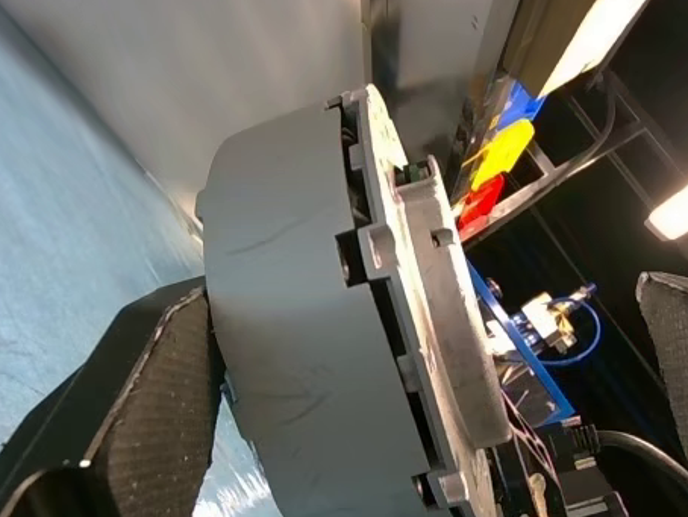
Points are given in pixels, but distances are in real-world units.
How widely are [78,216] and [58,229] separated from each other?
0.156ft

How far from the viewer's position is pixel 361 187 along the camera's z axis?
9.0cm

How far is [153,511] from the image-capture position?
0.070m

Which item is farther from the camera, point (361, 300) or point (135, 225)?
point (135, 225)

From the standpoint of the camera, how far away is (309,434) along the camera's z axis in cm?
8.7

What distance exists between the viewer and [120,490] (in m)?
0.063

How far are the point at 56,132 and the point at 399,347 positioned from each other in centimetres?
44.6

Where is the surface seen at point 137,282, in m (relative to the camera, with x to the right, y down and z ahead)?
(-0.151, 0.018, 0.449)

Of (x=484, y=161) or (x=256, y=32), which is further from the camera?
(x=484, y=161)

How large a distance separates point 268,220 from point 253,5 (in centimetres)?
57.9

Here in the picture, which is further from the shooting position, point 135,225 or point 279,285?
point 135,225

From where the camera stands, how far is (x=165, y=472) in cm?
7.3

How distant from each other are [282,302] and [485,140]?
2.616ft

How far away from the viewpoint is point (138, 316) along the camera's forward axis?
0.075 meters

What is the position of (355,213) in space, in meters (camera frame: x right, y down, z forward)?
(0.002, -0.006, 0.085)

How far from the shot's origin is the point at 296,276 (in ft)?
0.275

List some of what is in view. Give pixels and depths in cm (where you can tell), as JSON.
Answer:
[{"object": "lid", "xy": [432, 317]}, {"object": "grey wall", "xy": [228, 6], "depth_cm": 58.8}]

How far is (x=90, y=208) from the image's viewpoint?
0.432 meters
